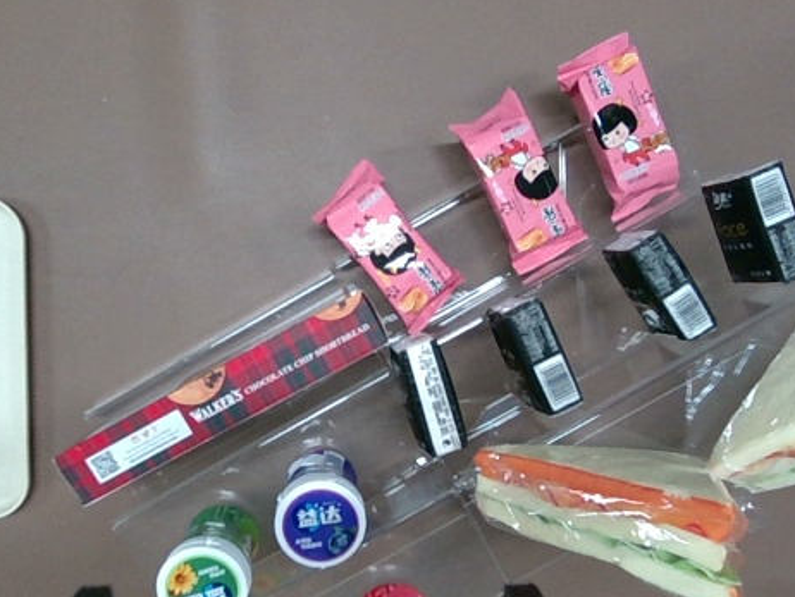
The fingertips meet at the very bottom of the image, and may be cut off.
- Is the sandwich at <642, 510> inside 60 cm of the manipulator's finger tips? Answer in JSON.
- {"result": true}
